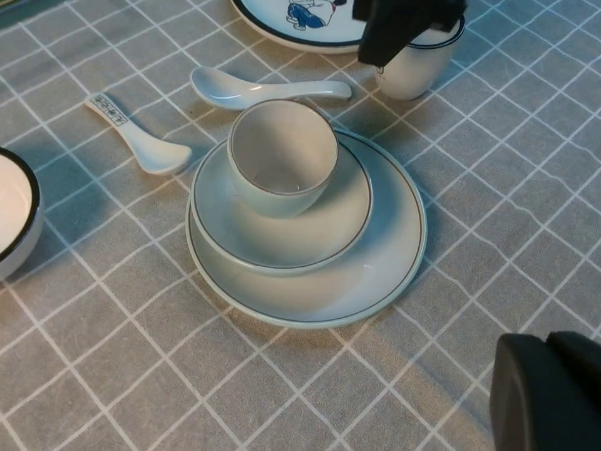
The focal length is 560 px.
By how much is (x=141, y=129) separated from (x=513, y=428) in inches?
16.90

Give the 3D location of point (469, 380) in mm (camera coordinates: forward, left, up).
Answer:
(384, -116, -107)

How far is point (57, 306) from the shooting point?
0.40 meters

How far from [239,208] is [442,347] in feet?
0.57

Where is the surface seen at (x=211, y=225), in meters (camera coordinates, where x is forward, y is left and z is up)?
(0.392, 0.061, 0.000)

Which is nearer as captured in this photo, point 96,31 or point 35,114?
point 35,114

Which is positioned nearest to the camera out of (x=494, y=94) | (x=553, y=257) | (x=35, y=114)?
(x=553, y=257)

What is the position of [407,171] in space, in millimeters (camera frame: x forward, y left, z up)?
(476, -90, 46)

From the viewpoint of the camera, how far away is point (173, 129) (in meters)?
0.49

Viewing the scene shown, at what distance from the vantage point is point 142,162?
1.508ft

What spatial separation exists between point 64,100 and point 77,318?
0.21 m

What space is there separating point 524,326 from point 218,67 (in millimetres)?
348

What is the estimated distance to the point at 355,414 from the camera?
1.210 ft

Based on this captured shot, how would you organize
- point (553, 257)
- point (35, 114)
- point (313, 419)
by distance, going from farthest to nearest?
point (35, 114)
point (553, 257)
point (313, 419)

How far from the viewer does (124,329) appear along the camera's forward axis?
39.2 centimetres

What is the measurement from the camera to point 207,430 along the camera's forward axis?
1.177 ft

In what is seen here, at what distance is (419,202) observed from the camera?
43.8cm

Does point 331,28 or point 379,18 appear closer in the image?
point 379,18

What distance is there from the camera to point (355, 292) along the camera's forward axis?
0.40 meters

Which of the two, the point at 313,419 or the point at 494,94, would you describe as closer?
the point at 313,419

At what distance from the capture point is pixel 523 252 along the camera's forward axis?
44.1 cm

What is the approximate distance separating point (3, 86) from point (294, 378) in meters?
0.36

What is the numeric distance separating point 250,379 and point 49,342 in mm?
137
